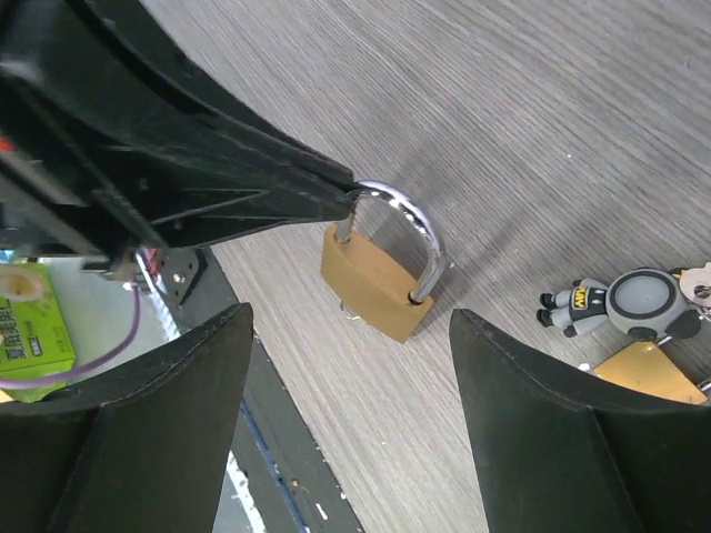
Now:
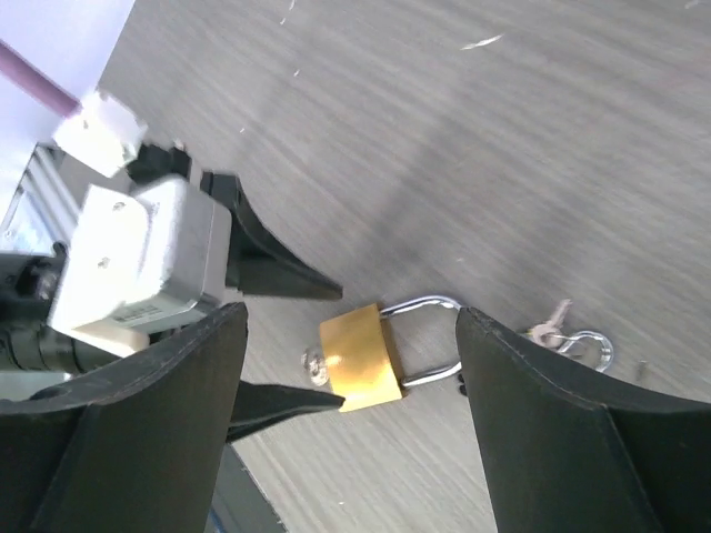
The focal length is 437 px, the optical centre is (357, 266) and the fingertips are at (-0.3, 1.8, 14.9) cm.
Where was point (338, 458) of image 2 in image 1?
[383, 395]
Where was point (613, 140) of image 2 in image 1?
out of view
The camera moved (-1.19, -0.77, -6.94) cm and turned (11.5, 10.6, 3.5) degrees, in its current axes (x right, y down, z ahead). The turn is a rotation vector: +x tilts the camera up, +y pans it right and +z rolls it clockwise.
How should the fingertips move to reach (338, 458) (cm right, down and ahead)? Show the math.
Same point in image 1: (383, 395)
Lens distortion: small
With the camera's turn undone = (383, 395) rotated by (-11.5, -10.6, -3.5) degrees = (312, 499)
Disparity in y = 499 - 458 = 41 px
Pixels from centre = 499 - 266 = 233 px
Depth = (focal length * move down - pixels from centre * move ahead) / disparity = (437 * (-0.77) - 233 * (-6.94)) / 41 = (-336.49 - (-1617.02)) / 41 = 1280.53 / 41 = 31.2 cm
Right of the camera ~ -1.3 cm
Down from the camera ~ 13.9 cm
From the fingertips = (right, down, depth) - fingertips = (-1.3, 13.9, 31.2) - (-0.3, 1.8, 14.9) = (-1.0, 12.1, 16.3) cm
Between the fingers? no
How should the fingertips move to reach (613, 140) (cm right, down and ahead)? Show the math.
Same point in image 1: out of view, so can't triangulate
Depth ~ 24.4 cm
Right of the camera ~ 14.5 cm
Down from the camera ~ -7.1 cm
From the fingertips = (right, down, depth) - fingertips = (14.5, -7.1, 24.4) - (-0.3, 1.8, 14.9) = (14.8, -8.9, 9.5) cm
Between the fingers? no
